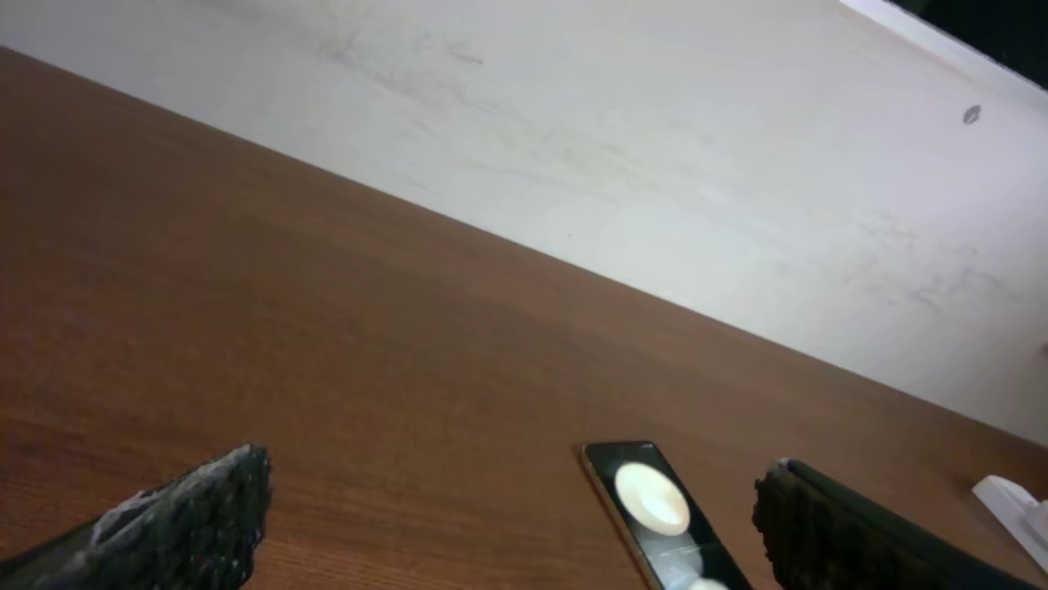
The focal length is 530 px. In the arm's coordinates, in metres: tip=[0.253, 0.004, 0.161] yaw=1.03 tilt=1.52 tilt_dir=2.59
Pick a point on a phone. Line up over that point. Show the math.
Phone: at (685, 562)
Going straight down, the gripper lands: below the image
Gap right in the image ~ 0.175 m
Gap up in the image ~ 0.138 m
Image right, in the arm's axes = (cos(yaw), sin(yaw)) = (cos(1.03), sin(1.03)) = (0.515, 0.857)
Image up, in the arm's axes = (-sin(yaw), cos(yaw)) = (-0.857, 0.515)
Move = gap right * image right + gap up * image up = 0.175 * (0.515, 0.857) + 0.138 * (-0.857, 0.515) = (-0.028, 0.221) m
Target = tip + move = (0.253, 0.004) + (-0.028, 0.221) = (0.225, 0.225) m
Length of the move = sqrt((-0.028)**2 + 0.221**2) = 0.223 m
Lined up already (within 0.02 m)? 0.223 >= 0.02, so no
